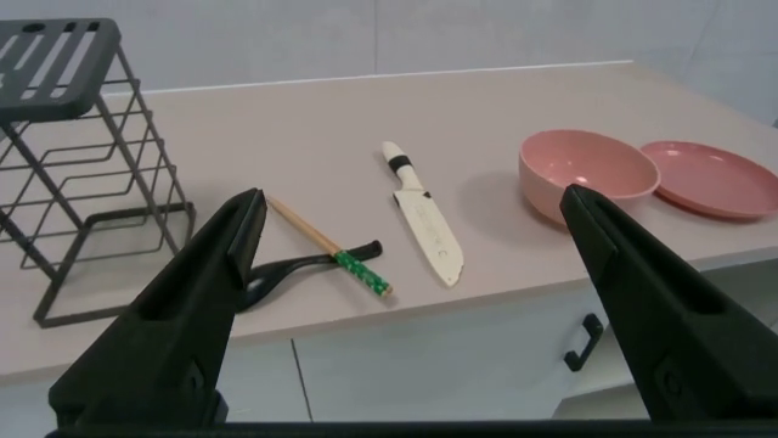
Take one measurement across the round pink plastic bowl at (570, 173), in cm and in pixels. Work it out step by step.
Real span ≈ 15.1 cm
Opposite edges: (520, 183), (649, 159)
Span in pixels = √((649 − 520)² + (183 − 159)²) = 131 px
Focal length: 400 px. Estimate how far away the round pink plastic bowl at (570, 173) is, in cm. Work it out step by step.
Depth = focal length × real span / span in pixels = 400 × 15.1 / 131 = 46.1 cm
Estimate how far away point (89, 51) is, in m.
0.306
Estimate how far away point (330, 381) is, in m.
0.443
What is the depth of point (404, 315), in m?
0.378
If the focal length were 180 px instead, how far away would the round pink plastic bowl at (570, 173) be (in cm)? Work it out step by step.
Depth = focal length × real span / span in pixels = 180 × 15.1 / 131 = 20.7 cm
